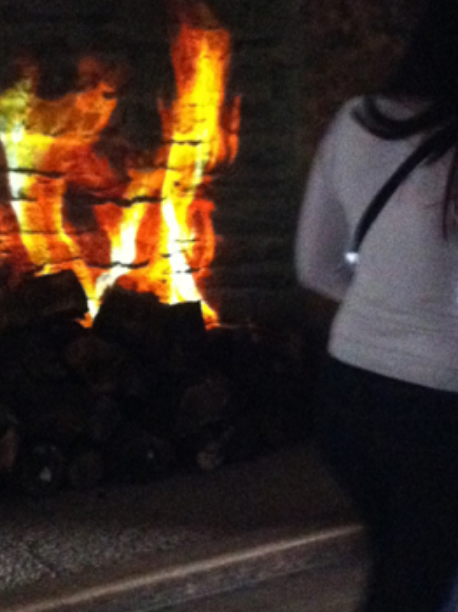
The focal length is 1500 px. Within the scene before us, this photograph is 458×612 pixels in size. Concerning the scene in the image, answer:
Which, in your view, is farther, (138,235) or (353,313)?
(138,235)

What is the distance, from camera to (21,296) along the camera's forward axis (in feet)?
15.9

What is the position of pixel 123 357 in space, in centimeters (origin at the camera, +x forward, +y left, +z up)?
(470, 33, -16)

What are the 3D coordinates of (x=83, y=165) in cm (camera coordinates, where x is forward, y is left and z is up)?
(512, 50, 48)

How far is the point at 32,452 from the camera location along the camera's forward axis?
443 centimetres

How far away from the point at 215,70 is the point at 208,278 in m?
0.73

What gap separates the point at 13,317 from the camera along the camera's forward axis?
4.82 m

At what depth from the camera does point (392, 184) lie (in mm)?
2580

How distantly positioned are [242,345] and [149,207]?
2.13 ft

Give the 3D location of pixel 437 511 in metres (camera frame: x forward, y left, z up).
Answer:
(2.62, -0.36, -0.35)

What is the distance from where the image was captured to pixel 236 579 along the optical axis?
4055 millimetres

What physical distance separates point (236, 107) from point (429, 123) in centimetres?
275

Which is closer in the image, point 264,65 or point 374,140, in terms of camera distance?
point 374,140

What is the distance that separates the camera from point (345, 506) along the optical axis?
438cm

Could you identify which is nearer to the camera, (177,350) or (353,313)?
(353,313)

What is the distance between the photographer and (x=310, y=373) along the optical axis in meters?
5.03

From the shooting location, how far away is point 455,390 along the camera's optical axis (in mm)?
2559

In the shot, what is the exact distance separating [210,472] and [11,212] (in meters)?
1.14

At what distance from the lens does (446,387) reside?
2558 millimetres

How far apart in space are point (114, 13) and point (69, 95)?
1.05 feet

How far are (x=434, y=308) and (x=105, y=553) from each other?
1749 millimetres
